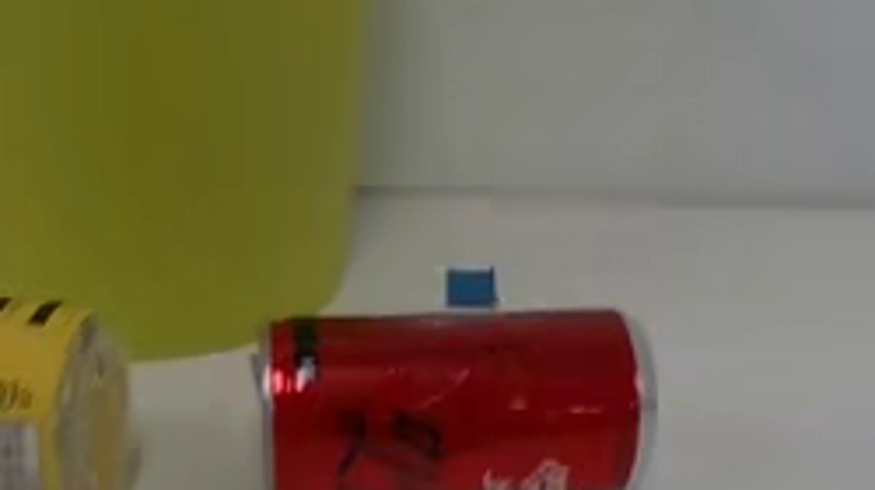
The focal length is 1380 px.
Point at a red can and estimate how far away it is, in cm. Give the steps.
Pixel: (526, 404)
Edges: (265, 418), (654, 401)
Size in pixels = sqrt((654 - 265)^2 + (418 - 401)^2) = 389 px
Real size: about 10.3 cm
Depth = focal length * real size / size in pixels = 1380 * 10.3 / 389 = 36.5 cm
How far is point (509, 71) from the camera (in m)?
0.598
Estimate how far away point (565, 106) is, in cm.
60.7
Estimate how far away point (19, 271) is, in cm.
46.2
